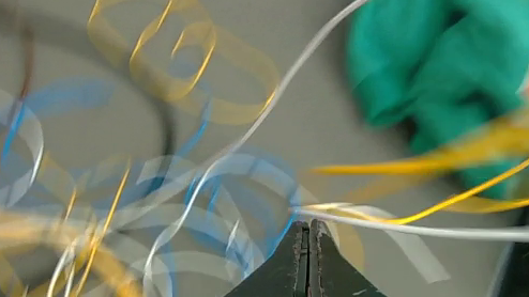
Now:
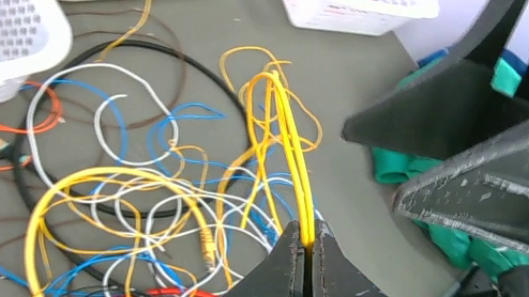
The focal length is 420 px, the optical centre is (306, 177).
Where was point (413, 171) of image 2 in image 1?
[413, 101]
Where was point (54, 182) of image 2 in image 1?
out of view
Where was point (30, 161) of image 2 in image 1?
out of view
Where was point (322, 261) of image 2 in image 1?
on the gripper
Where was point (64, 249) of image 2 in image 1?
out of view
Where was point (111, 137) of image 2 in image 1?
out of view
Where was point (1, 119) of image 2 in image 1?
out of view
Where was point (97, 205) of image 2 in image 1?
out of view
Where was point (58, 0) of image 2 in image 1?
out of view
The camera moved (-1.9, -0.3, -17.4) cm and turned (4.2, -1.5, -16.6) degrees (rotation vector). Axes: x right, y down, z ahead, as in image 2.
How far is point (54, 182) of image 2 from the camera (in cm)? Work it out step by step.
Match in image 1: out of view, so can't triangulate
Depth ≈ 37.8 cm
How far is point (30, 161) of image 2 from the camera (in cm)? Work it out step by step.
Match in image 1: out of view, so can't triangulate
Depth ≈ 37.3 cm
